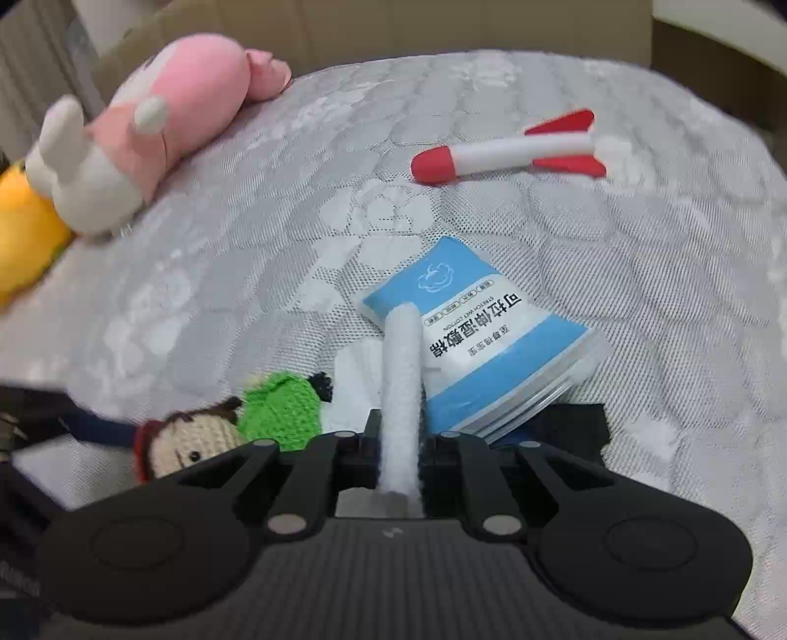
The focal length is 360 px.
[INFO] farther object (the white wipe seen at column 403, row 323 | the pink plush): the pink plush
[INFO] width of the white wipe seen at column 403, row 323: 13mm
